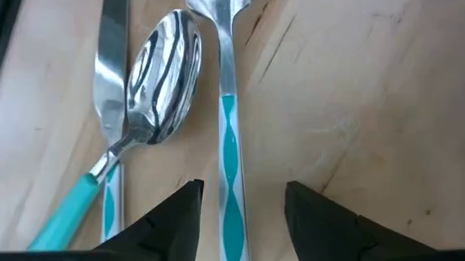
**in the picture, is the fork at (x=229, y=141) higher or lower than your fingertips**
Higher.

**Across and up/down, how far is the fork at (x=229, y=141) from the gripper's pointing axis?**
0.9 centimeters to the left, 2.0 centimeters up.

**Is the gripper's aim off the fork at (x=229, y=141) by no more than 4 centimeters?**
Yes.

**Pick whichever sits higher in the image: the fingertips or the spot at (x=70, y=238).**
The fingertips.

